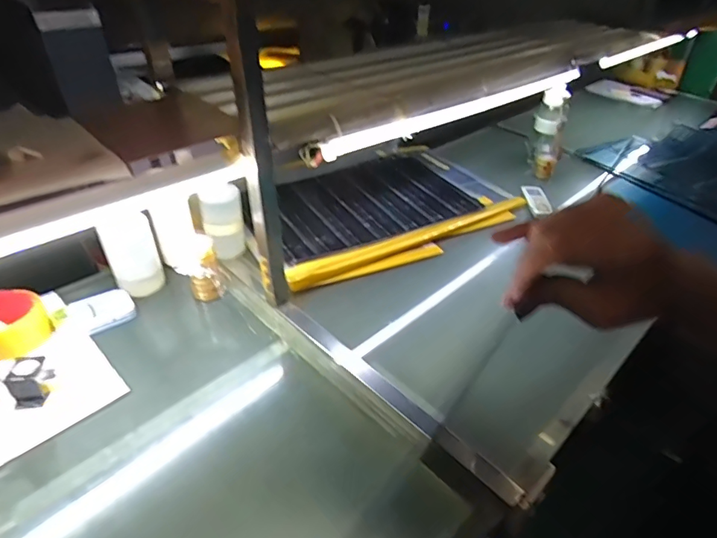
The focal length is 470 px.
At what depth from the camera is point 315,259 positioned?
952mm

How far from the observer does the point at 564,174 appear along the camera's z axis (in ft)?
5.179

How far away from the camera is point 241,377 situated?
0.746 m

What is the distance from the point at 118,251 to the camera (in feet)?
2.787

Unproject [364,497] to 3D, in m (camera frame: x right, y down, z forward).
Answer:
(0.009, 0.290, 0.602)

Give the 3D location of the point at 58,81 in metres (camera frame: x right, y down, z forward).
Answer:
(-0.955, -0.603, 1.615)

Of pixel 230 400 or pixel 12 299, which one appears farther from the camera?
pixel 12 299

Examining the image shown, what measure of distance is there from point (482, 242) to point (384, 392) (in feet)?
1.428

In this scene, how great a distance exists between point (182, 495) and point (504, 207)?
3.063 ft

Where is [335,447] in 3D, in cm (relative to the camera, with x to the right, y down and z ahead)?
(-3.0, 24.6, 65.7)

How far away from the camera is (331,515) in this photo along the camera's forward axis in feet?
1.922

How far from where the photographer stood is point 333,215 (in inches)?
43.82

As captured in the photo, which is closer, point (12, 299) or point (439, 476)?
point (439, 476)

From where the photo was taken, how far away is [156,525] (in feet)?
1.872

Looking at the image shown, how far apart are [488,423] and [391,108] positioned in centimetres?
56.4

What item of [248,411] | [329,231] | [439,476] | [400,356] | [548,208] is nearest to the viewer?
[439,476]

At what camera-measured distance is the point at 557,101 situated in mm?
1312

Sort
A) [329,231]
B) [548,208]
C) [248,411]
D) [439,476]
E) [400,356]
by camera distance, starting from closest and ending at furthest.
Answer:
1. [439,476]
2. [248,411]
3. [400,356]
4. [329,231]
5. [548,208]

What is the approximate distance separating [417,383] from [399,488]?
190mm

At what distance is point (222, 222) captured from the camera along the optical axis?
97.4cm

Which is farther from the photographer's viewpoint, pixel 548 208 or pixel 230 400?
pixel 548 208

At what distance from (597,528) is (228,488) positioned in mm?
502

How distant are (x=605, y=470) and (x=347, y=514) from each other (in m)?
0.353
